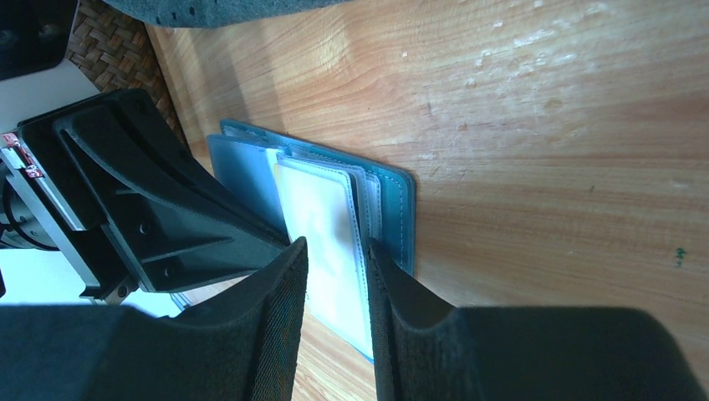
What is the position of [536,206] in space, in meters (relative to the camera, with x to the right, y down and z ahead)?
(0.049, 0.002, 0.094)

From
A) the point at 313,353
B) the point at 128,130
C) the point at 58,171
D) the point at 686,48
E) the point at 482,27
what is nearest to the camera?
the point at 686,48

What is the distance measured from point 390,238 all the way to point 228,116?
14.9cm

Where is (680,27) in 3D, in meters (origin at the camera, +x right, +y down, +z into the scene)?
(0.059, -0.030, 0.064)

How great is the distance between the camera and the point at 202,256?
0.631ft

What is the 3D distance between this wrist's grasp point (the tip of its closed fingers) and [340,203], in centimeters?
1.8

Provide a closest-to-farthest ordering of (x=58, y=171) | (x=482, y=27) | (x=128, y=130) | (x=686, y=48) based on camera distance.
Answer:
(x=686, y=48) → (x=482, y=27) → (x=58, y=171) → (x=128, y=130)

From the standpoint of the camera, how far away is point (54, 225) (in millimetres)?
164

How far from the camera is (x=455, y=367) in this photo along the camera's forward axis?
36 millimetres

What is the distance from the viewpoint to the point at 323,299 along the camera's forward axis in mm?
184

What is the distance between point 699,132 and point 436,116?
5.9cm

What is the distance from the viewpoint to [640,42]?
2.68 inches

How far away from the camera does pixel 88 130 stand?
0.153 m

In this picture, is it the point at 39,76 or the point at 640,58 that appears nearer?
the point at 640,58

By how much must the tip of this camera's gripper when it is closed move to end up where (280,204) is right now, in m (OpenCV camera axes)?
(-0.030, -0.017, 0.036)

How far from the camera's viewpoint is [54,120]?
15.2 cm

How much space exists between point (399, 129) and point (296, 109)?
0.210 ft

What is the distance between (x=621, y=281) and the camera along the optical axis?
0.084m

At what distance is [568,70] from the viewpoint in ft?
0.257

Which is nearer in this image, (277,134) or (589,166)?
(589,166)

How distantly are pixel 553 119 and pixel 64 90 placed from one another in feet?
0.684

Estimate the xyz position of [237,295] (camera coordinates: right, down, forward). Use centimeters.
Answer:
(-2.8, 2.3, 8.6)

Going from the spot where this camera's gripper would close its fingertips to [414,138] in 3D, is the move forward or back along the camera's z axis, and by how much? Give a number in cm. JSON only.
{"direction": "back", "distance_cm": 3.0}

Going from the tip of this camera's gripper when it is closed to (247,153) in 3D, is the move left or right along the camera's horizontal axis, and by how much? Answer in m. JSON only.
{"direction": "left", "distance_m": 0.050}

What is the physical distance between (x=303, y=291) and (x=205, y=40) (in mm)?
176

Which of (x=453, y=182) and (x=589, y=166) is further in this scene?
(x=453, y=182)

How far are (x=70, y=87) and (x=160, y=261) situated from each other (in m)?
0.097
